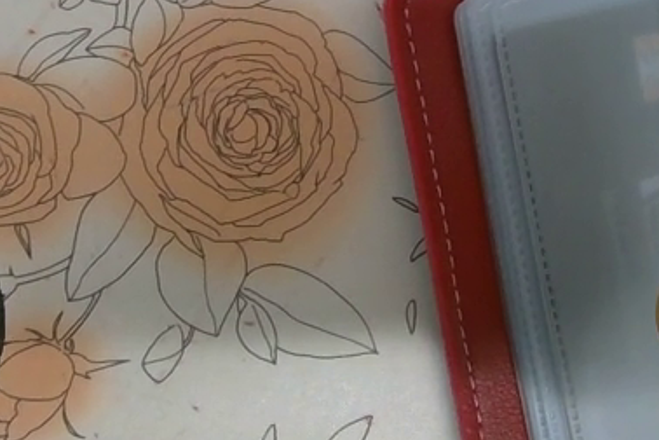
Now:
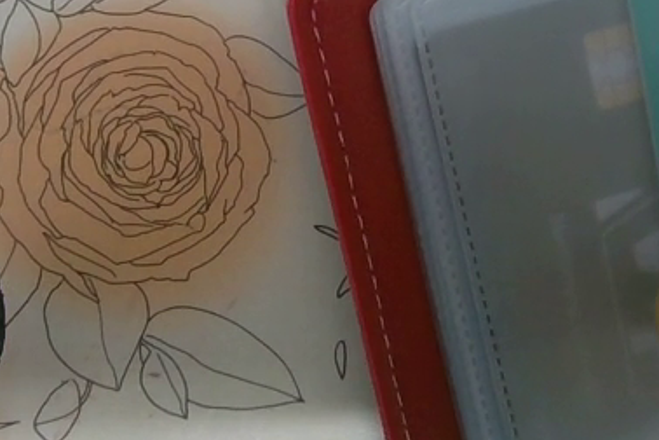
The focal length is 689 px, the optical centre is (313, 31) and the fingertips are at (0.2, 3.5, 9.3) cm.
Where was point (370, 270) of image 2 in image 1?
[445, 234]
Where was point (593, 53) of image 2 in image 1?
[641, 54]
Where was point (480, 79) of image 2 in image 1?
[547, 71]
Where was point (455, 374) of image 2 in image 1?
[516, 327]
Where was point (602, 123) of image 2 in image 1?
[646, 113]
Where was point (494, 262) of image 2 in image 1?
[554, 228]
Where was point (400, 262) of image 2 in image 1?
[470, 226]
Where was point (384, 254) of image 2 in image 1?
[457, 219]
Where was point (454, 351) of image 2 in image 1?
[515, 306]
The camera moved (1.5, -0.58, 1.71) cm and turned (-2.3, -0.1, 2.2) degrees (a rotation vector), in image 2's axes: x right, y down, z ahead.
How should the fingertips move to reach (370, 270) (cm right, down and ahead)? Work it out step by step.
Match in image 1: (445, 234)
Lens distortion: small
Without the rotation = (445, 234) rotated by (2.3, 0.1, -2.2) degrees = (452, 199)
Disparity in x = 452 - 370 = 82 px
Pixels from centre = 452 - 313 = 139 px
Depth = (focal length * move right - pixels from centre * move ahead) / disparity = (689 * 1.5 - 139 * 1.71) / 82 = (1033.5 - 237.69) / 82 = 795.81 / 82 = 9.7 cm
Right of the camera = (x - centre x) * depth / focal length = (370 - 313) * 9.7 / 689 = 0.8 cm
Down from the camera = (y - centre y) * depth / focal length = (270 - 31) * 9.7 / 689 = 3.4 cm
Offset = (right, down, depth) - fingertips = (0.8, 3.4, 9.7) - (0.2, 3.5, 9.3) = (0.6, -0.1, 0.4) cm
Is that point where the fingertips would close? yes
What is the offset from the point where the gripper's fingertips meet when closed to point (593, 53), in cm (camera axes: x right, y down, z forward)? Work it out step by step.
Match in image 1: (641, 54)
Lens distortion: small
Without the rotation = (641, 54) rotated by (2.3, 0.1, -2.2) degrees = (643, 14)
Disparity in x = 643 - 593 = 50 px
Pixels from centre = 643 - 313 = 330 px
Depth = (focal length * move right - pixels from centre * move ahead) / disparity = (689 * 1.5 - 330 * 1.71) / 50 = (1033.5 - 564.3) / 50 = 469.2 / 50 = 9.4 cm
Right of the camera = (x - centre x) * depth / focal length = (593 - 313) * 9.4 / 689 = 3.8 cm
Down from the camera = (y - centre y) * depth / focal length = (53 - 31) * 9.4 / 689 = 0.3 cm
Offset = (right, down, depth) - fingertips = (3.8, 0.3, 9.4) - (0.2, 3.5, 9.3) = (3.6, -3.2, 0.1) cm
Is that point where the fingertips would close? no
